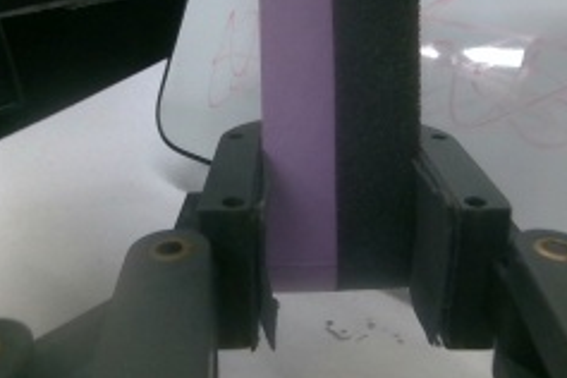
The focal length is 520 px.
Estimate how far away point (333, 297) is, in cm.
21.4
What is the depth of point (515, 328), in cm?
6.7
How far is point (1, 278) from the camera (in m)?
0.279
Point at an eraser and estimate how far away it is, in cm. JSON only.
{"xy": [333, 27], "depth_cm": 7.7}
